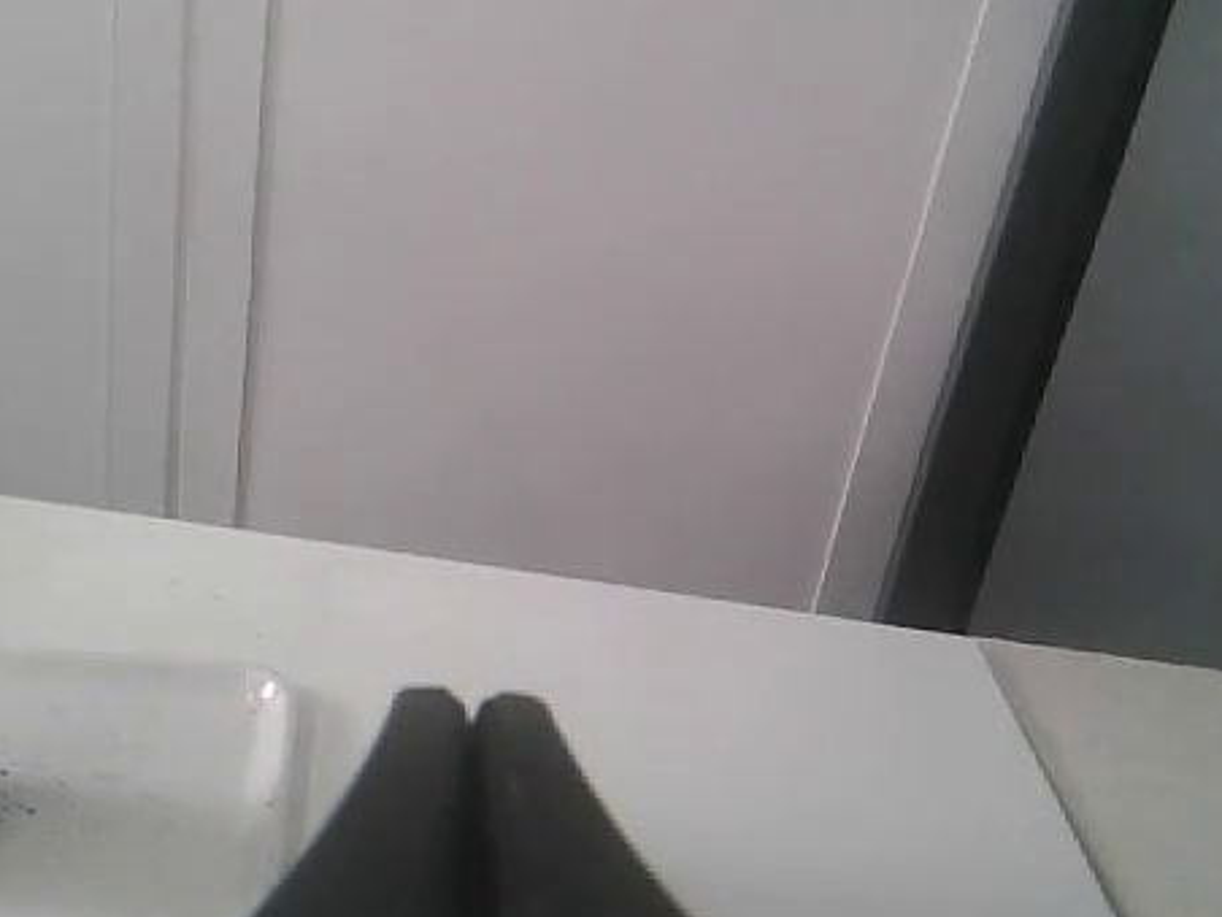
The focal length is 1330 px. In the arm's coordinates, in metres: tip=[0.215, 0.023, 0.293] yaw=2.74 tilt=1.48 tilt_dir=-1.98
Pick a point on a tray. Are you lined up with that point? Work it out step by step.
Tray: pixel (125, 861)
Going straight down, the gripper lands: below the picture
Error right in the picture ≈ -0.108 m
Error up in the picture ≈ 0.300 m
Picture right, in the arm's axes = (cos(yaw), sin(yaw)) = (cos(2.74), sin(2.74)) = (-0.920, 0.391)
Picture up, in the arm's axes = (-sin(yaw), cos(yaw)) = (-0.391, -0.920)
Move = error right × picture right + error up × picture up = -0.108 × (-0.920, 0.391) + 0.300 × (-0.391, -0.920) = (-0.018, -0.318) m
Goal = tip + move = (0.215, 0.023) + (-0.018, -0.318) = (0.197, -0.295) m
Length of the move = √((-0.018)² + (-0.318)²) = 0.319 m
Lined up (within 0.02 m)? 0.319 ≥ 0.02, so no
